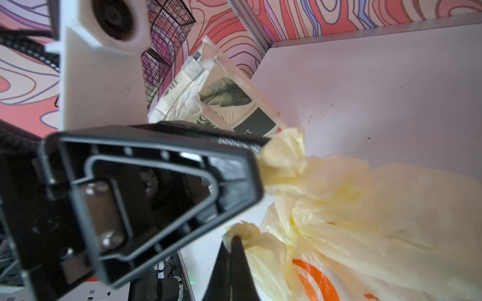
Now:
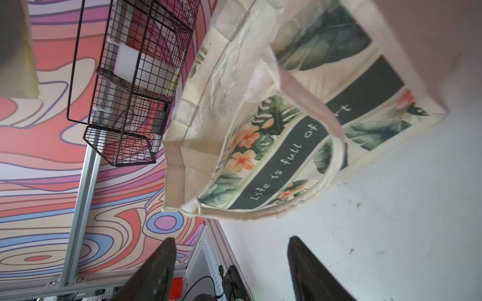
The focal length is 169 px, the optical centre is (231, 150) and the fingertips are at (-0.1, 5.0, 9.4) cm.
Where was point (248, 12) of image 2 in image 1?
[204, 68]
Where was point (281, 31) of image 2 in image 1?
[204, 88]
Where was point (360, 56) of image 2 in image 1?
[248, 105]
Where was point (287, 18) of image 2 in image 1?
[207, 84]
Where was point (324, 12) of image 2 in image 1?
[226, 84]
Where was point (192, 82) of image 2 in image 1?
[164, 99]
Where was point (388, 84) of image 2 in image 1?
[267, 122]
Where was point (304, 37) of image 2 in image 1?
[218, 92]
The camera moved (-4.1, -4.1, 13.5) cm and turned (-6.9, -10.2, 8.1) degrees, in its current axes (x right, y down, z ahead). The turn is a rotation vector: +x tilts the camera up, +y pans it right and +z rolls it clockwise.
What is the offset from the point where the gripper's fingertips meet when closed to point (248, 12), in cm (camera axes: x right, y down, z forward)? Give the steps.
In image 1: (204, 68)
Lens distortion: small
Corrected for the turn = (204, 68) rotated by (6.9, 10.2, -8.1) degrees = (220, 46)
Shift in y = 46 - 12 = 34 px
Pixels from centre = 46 - 150 = -104 px
Depth = (focal length * move down - pixels from centre * move ahead) / shift = (169 * (-4.1) - (-104) * 13.5) / 34 = (-692.9 - (-1404)) / 34 = 711.1 / 34 = 20.9 cm
Right of the camera ≈ 2.1 cm
Down from the camera ≈ -16.0 cm
From the fingertips = (right, down, depth) - fingertips = (2.1, -16.0, 20.9) - (-0.1, 5.0, 9.4) = (2.2, -21.0, 11.5) cm
Is that point where the fingertips would close? no
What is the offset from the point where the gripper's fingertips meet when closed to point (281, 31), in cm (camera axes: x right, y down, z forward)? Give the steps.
In image 1: (204, 88)
Lens distortion: small
Corrected for the turn = (204, 88) rotated by (6.9, 10.2, -8.1) degrees = (223, 68)
Shift in x = 223 - 281 = -58 px
Pixels from centre = 223 - 231 = -8 px
Depth = (focal length * move right - pixels from centre * move ahead) / shift = (169 * (-4.1) - (-8) * 13.5) / (-58) = (-692.9 - (-108)) / (-58) = -584.9 / (-58) = 10.1 cm
Right of the camera ≈ 3.0 cm
Down from the camera ≈ -6.7 cm
From the fingertips = (right, down, depth) - fingertips = (3.0, -6.7, 10.1) - (-0.1, 5.0, 9.4) = (3.1, -11.7, 0.7) cm
Is that point where the fingertips would close? no
